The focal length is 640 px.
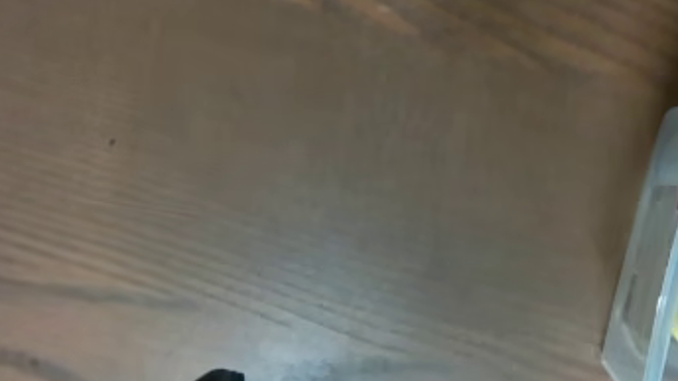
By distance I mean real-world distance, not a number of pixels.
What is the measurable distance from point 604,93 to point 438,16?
4.22 inches

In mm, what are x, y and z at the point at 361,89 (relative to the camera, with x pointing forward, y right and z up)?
(370, 14, 58)

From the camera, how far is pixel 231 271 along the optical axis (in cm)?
38.2

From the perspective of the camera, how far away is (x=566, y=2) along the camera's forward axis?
356 millimetres

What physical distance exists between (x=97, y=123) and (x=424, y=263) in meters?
0.200

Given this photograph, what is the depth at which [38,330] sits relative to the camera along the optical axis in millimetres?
394

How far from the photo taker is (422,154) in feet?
1.209

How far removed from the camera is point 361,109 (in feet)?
1.216

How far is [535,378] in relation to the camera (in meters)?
0.367

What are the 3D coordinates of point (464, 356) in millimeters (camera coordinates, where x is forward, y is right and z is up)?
(371, 74, -97)

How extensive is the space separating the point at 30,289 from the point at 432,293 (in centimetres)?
22.5

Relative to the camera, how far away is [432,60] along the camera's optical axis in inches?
14.39

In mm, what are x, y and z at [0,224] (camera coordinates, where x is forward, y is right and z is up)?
(393, -184, -18)

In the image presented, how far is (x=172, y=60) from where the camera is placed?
0.380 metres

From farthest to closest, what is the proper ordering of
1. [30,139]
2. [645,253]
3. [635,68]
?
[30,139] → [635,68] → [645,253]

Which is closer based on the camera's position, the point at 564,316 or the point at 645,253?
the point at 645,253

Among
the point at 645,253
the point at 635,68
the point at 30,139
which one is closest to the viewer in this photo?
the point at 645,253

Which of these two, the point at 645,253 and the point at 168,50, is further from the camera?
the point at 168,50

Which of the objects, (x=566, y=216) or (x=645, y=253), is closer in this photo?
(x=645, y=253)

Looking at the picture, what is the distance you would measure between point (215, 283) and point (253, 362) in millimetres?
50

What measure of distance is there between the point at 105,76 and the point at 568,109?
26.4 cm

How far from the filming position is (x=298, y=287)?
378mm

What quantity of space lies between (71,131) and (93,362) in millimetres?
130
